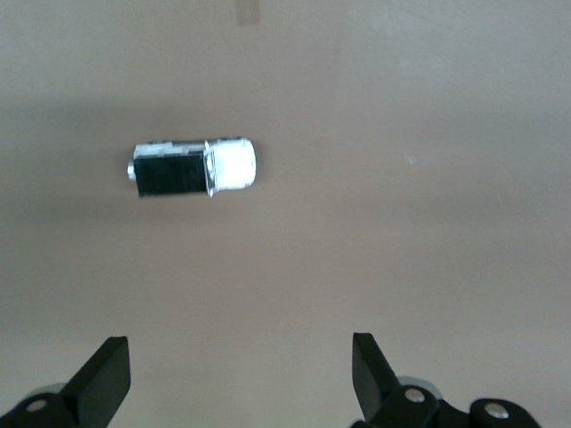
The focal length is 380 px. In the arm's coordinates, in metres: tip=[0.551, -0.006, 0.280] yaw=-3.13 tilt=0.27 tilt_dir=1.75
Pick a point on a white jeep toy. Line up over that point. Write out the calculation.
White jeep toy: pixel (192, 166)
Going straight down, the gripper lands at: (245, 173)
Error right in the image ~ -0.053 m
Error up in the image ~ 0.016 m
Image right, in the arm's axes = (cos(yaw), sin(yaw)) = (cos(-3.13), sin(-3.13)) = (-1.000, -0.012)
Image up, in the arm's axes = (-sin(yaw), cos(yaw)) = (0.012, -1.000)
Move = error right * image right + error up * image up = -0.053 * (-1.000, -0.012) + 0.016 * (0.012, -1.000) = (0.053, -0.015) m
Goal = tip + move = (0.551, -0.006) + (0.053, -0.015) = (0.604, -0.021) m
Distance to move = sqrt(0.053**2 + (-0.015)**2) = 0.055 m
Lined up before moving (within 0.02 m)? 0.055 >= 0.02, so no
